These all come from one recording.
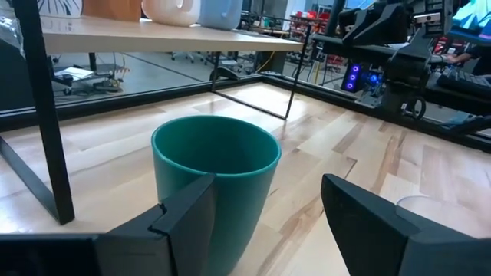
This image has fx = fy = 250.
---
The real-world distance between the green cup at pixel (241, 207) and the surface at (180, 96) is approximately 42.8 cm.
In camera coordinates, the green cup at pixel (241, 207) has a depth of 13.7 cm.
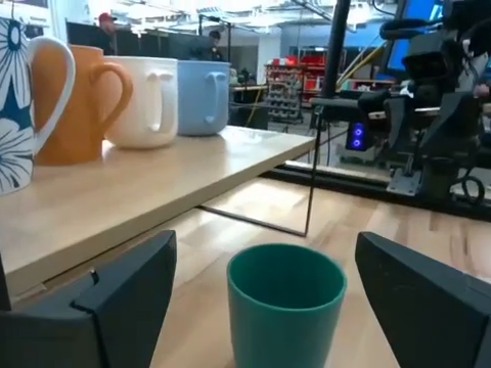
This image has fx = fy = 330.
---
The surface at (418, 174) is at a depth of 73.2 cm.
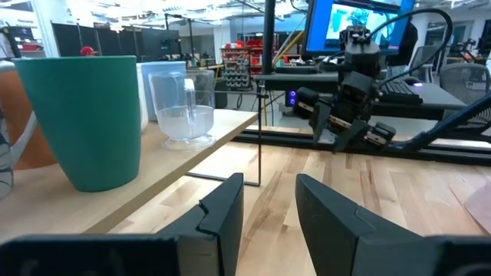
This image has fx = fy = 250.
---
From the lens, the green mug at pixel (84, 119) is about 17.0 cm away.
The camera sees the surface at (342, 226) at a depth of 6.3 cm.
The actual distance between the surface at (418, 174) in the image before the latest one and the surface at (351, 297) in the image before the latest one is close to 48.3 cm.
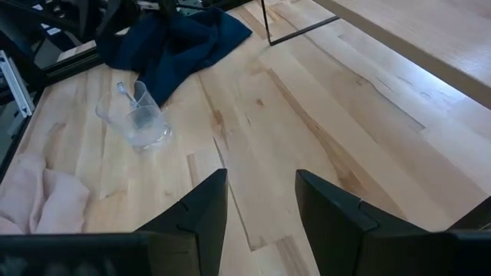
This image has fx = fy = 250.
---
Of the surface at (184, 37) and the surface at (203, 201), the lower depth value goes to the surface at (203, 201).
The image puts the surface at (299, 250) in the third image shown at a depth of 32.1 cm.
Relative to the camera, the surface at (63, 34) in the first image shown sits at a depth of 15.5 cm.
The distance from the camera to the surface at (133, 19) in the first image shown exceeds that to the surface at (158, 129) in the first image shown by 16.4 cm.
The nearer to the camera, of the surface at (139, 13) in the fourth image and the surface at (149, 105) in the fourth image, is the surface at (149, 105) in the fourth image.
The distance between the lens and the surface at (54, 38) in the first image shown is 15.2 cm.
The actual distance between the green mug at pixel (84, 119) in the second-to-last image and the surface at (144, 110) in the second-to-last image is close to 16.8 cm.
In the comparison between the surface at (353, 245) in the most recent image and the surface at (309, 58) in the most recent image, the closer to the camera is the surface at (353, 245) in the most recent image.
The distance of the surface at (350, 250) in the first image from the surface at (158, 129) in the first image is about 11.7 cm.
